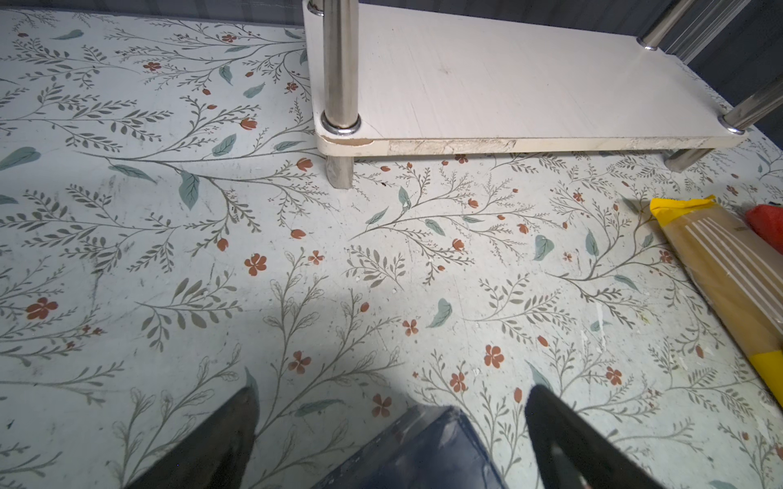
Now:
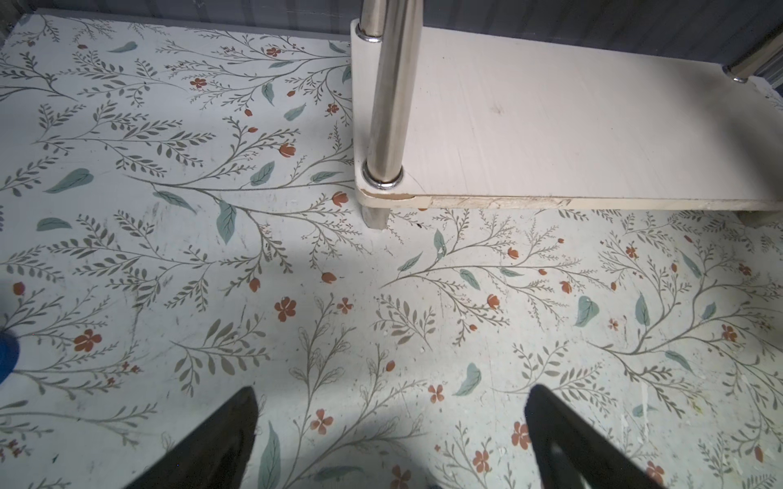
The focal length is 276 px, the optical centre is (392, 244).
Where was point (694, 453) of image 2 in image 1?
[646, 356]
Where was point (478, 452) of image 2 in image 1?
[455, 375]
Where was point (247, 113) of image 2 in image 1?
[205, 92]
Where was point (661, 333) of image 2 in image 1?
[609, 261]
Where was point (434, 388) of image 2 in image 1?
[409, 322]
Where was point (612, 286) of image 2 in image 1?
[563, 225]
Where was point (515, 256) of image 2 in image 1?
[475, 205]
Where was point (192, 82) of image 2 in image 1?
[145, 66]
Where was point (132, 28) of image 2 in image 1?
[77, 17]
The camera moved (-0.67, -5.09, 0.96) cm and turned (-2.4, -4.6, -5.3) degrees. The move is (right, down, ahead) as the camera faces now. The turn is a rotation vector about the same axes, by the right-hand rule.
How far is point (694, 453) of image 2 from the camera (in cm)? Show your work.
Match in image 1: (646, 356)
Lens distortion: small, but non-square pixels can throw off triangulation
Depth ~ 21.5 cm
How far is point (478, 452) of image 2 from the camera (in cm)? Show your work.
Match in image 1: (455, 375)
Lens distortion: small, but non-square pixels can throw off triangulation
Depth ~ 19.4 cm
